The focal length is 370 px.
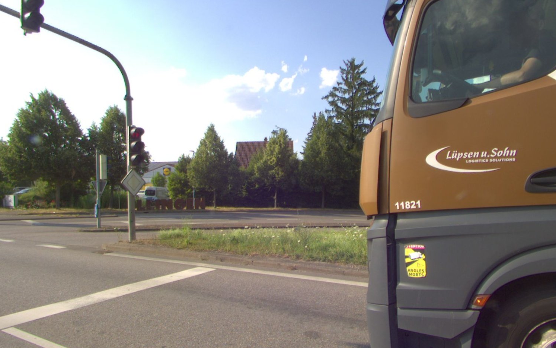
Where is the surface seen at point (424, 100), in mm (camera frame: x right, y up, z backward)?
(1048, 509, -2721)

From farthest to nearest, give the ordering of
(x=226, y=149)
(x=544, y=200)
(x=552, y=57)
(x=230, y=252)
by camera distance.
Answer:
(x=226, y=149) → (x=230, y=252) → (x=552, y=57) → (x=544, y=200)

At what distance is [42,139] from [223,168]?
15.6 meters

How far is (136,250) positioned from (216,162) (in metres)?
26.8

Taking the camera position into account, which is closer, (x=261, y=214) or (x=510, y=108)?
(x=510, y=108)

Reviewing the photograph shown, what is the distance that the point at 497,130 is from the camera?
2.44 metres

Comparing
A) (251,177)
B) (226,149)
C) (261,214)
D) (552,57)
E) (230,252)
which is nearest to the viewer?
(552,57)

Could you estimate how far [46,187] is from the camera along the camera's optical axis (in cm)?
3202

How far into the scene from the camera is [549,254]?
2.26m

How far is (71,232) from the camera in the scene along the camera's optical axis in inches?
609

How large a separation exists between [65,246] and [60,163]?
856 inches

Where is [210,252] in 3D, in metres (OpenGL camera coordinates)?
(-1.66, -1.83, -8.75)

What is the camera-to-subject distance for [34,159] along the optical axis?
92.3ft

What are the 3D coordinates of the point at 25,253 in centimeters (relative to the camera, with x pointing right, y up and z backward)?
(-671, -203, -931)

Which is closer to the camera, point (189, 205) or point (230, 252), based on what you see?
point (230, 252)

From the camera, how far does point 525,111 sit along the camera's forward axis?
236 cm

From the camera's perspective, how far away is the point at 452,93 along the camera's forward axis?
263cm

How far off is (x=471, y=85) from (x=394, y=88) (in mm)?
511

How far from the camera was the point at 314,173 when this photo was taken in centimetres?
3931

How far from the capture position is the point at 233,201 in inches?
1662

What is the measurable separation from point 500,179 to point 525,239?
38 centimetres

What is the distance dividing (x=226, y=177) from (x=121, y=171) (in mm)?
10005

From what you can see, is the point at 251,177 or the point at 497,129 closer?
the point at 497,129
